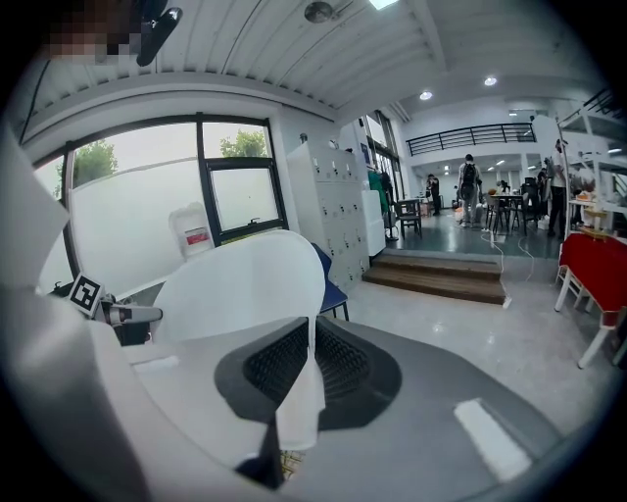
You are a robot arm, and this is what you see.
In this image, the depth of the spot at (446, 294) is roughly 124 centimetres.
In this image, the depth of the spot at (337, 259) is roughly 169 centimetres.
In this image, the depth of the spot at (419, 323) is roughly 108 centimetres.
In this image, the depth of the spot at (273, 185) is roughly 186 centimetres.
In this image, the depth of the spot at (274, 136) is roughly 169 centimetres.
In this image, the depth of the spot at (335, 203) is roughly 162 centimetres.
